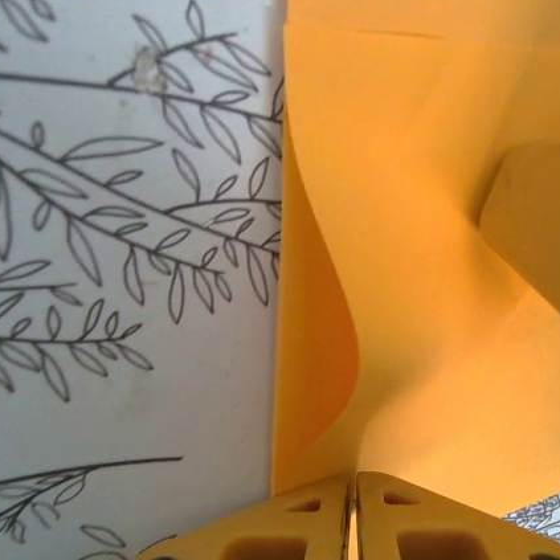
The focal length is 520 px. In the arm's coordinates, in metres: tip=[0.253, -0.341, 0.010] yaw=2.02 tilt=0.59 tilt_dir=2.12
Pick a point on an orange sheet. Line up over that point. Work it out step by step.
Orange sheet: at (428, 371)
Spot straight below the gripper: (351, 499)
Gap right in the image ≈ 0.016 m
Gap up in the image ≈ 0.021 m
Image right, in the arm's axes = (cos(yaw), sin(yaw)) = (cos(2.02), sin(2.02)) = (-0.434, 0.901)
Image up, in the arm's axes = (-sin(yaw), cos(yaw)) = (-0.901, -0.434)
Move = gap right × image right + gap up × image up = 0.016 × (-0.434, 0.901) + 0.021 × (-0.901, -0.434) = (-0.026, 0.005) m
Goal = tip + move = (0.253, -0.341) + (-0.026, 0.005) = (0.227, -0.336) m
Length of the move = √((-0.026)² + 0.005²) = 0.026 m
Lined up before moving (within 0.02 m)? 0.026 ≥ 0.02, so no
